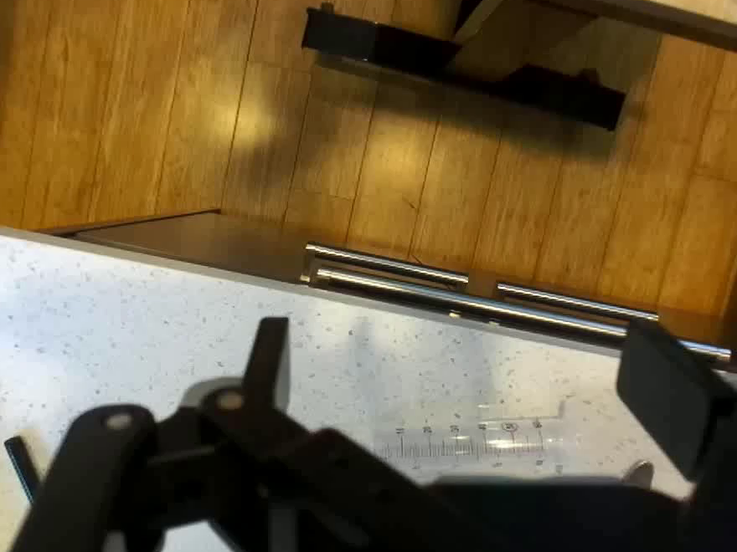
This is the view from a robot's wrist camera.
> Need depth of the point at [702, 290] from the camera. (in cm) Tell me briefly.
Looks like 145 cm.
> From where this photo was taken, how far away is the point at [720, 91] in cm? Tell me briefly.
Roughly 139 cm from the viewpoint.
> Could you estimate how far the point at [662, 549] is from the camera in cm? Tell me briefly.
Estimated at 8 cm.
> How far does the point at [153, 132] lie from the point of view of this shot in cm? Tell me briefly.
Maybe 132 cm.
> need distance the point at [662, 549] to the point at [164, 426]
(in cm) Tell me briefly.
Looks like 8 cm.
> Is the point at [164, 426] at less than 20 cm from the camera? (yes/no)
yes
